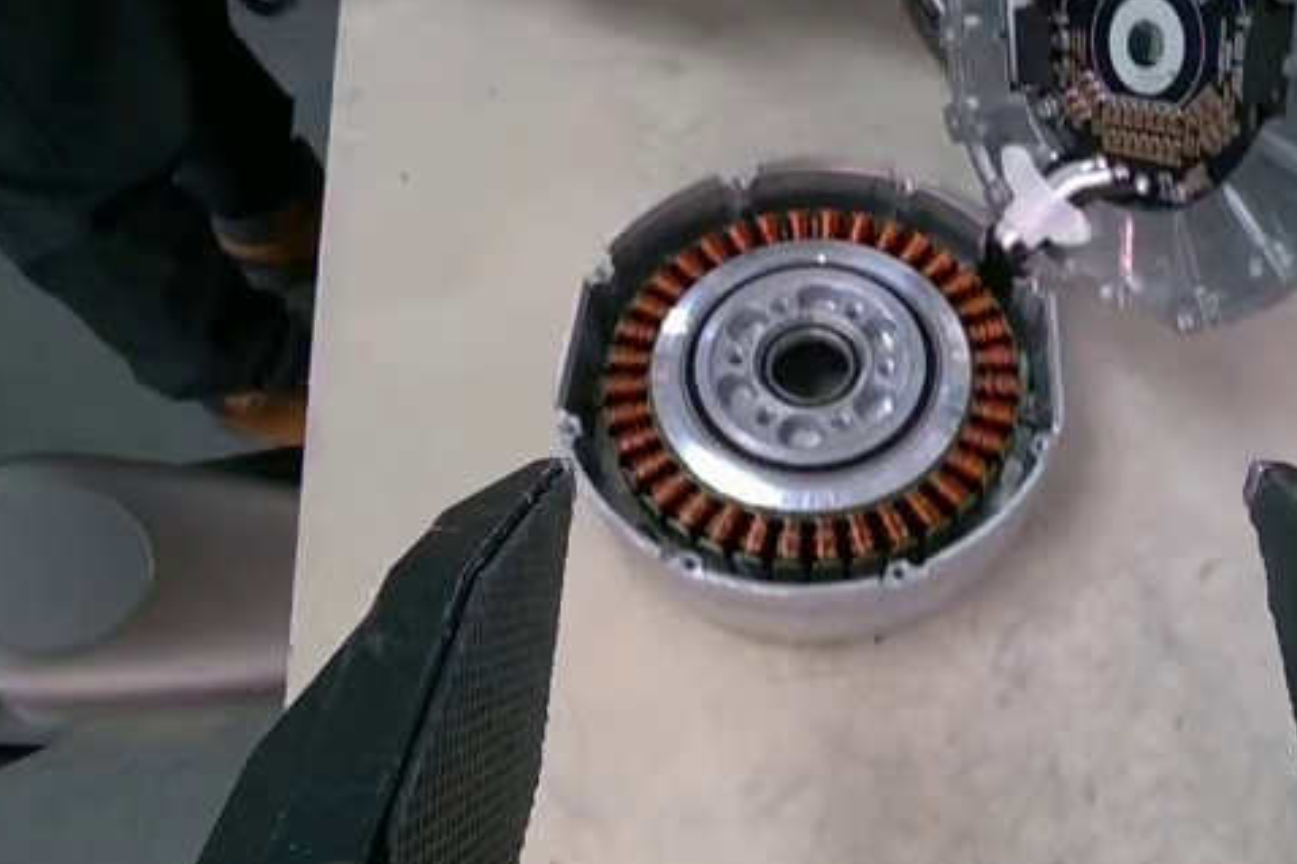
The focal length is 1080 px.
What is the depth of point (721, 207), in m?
0.21
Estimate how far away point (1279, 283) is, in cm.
14.3
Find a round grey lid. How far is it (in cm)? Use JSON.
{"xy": [47, 559], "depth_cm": 30.7}
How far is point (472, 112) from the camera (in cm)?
25.9
